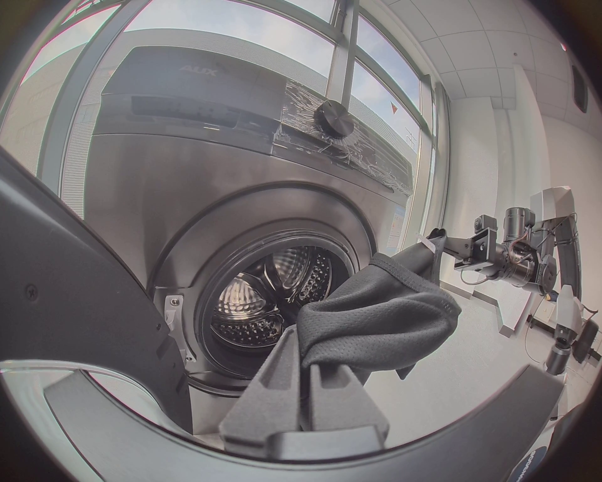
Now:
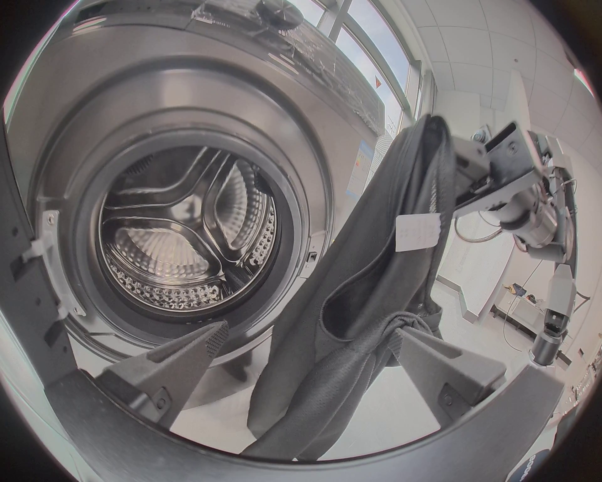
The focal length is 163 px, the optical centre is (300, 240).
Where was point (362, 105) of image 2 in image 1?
[396, 179]
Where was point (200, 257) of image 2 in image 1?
[258, 296]
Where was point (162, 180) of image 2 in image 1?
hidden
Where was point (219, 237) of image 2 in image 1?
[275, 280]
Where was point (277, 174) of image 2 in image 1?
[341, 253]
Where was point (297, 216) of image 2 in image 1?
[352, 276]
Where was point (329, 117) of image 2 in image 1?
[374, 201]
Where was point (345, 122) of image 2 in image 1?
[384, 199]
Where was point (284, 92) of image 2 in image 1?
[345, 195]
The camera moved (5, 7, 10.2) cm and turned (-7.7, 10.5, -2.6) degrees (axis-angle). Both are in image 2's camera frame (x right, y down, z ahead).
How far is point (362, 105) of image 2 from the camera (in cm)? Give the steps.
Same point in image 1: (396, 179)
Lens distortion: too large to triangulate
Depth ≈ 22.3 cm
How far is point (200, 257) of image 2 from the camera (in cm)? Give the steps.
Same point in image 1: (258, 296)
Lens distortion: too large to triangulate
Depth ≈ 46.1 cm
